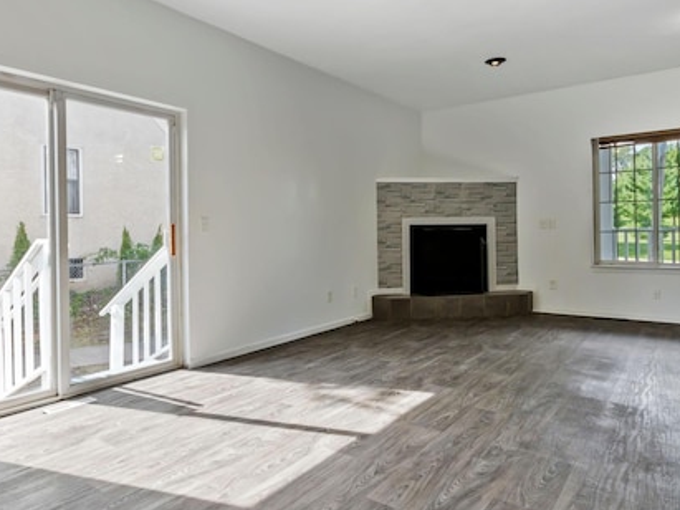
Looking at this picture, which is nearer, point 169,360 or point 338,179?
point 169,360

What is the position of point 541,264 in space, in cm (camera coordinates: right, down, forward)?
(245, 10, 604)

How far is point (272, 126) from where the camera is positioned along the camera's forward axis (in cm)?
445

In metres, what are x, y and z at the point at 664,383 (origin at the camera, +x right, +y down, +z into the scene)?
(2.16, 0.85, 3.39)

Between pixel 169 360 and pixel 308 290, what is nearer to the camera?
pixel 169 360

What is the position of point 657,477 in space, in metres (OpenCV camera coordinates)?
(1.31, 0.92, 2.12)

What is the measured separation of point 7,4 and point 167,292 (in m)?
2.09

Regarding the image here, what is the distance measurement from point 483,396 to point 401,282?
9.67 feet

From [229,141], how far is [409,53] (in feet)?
6.26

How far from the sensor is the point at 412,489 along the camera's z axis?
2.02 m

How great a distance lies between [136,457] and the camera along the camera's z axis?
2283 millimetres

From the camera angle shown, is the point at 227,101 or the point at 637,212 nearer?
the point at 227,101

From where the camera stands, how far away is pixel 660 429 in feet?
8.60

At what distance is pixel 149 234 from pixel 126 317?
63cm

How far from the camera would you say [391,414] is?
9.17 feet

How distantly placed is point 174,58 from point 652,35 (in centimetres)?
402

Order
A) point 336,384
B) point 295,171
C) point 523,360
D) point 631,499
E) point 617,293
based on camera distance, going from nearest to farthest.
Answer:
point 631,499 < point 336,384 < point 523,360 < point 295,171 < point 617,293

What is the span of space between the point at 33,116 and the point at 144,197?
0.89 metres

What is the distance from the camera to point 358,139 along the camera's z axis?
18.4ft

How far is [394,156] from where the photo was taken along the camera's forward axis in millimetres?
6277

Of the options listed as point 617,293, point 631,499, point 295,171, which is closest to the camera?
point 631,499

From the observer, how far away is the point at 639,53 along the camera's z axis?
15.4ft

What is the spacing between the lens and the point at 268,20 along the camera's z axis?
12.2 feet
